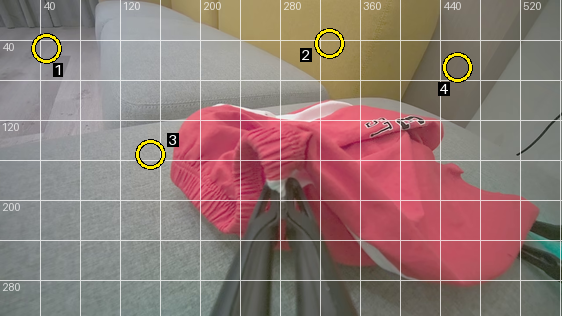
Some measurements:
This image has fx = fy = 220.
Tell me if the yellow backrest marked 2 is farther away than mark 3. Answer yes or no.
Yes
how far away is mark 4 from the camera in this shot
~656 millimetres
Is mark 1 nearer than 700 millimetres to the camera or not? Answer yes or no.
No
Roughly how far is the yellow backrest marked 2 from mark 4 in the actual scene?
~415 millimetres
